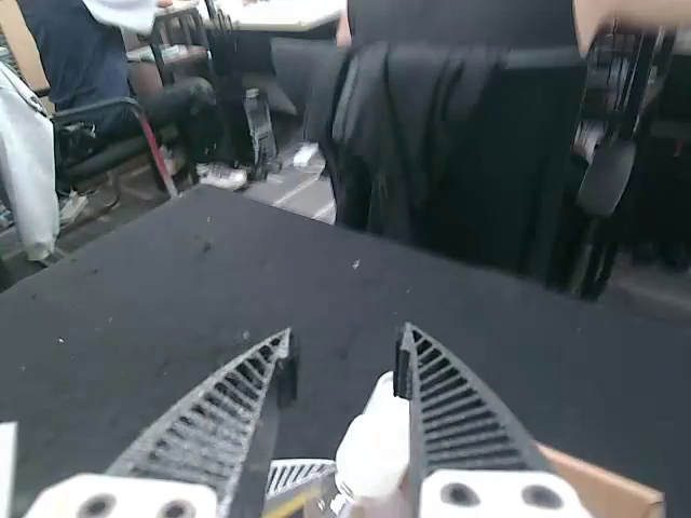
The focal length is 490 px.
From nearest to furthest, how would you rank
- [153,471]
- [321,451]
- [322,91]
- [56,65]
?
[153,471]
[321,451]
[322,91]
[56,65]

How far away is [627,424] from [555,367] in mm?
65

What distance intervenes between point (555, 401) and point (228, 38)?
2.190m

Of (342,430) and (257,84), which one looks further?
(257,84)

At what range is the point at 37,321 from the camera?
501 mm

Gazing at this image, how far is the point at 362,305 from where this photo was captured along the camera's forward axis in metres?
0.479

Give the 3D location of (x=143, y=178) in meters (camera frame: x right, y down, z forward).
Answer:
(-0.966, -0.367, 2.420)

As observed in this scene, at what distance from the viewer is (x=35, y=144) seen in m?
1.498

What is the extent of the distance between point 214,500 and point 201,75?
245.9 centimetres

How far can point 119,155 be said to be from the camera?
6.385 feet

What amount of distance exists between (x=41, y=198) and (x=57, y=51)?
60.5cm

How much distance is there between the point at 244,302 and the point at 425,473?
43.1 cm

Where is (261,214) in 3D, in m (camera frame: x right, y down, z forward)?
(-0.098, -0.049, 0.621)

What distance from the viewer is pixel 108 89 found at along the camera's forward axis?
191.0cm

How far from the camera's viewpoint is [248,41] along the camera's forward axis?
2176 millimetres

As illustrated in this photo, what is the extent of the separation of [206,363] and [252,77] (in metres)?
2.082

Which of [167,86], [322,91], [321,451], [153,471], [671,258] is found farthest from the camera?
[167,86]

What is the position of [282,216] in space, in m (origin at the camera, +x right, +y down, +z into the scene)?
(-0.071, -0.046, 0.612)

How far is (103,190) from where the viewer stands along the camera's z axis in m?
2.344

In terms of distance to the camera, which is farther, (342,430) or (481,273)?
(481,273)

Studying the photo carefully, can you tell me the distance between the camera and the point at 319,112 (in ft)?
2.290

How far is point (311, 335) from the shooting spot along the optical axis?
45.3 centimetres

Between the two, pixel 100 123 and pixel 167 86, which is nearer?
pixel 100 123
